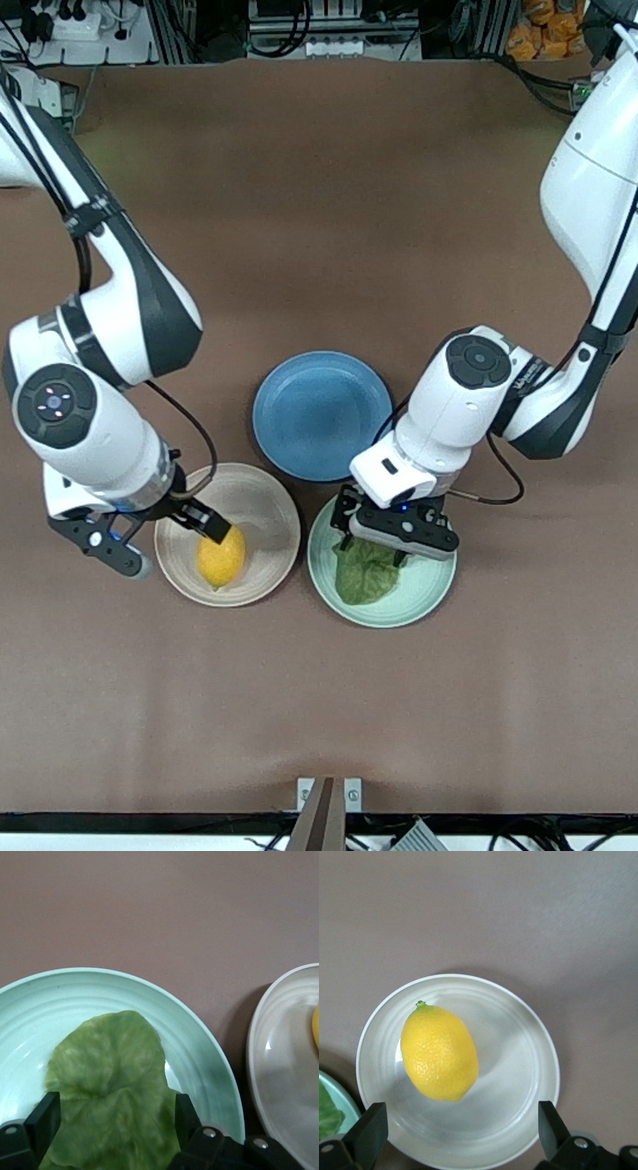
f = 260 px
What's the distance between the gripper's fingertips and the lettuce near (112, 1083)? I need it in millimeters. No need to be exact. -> About 19mm.
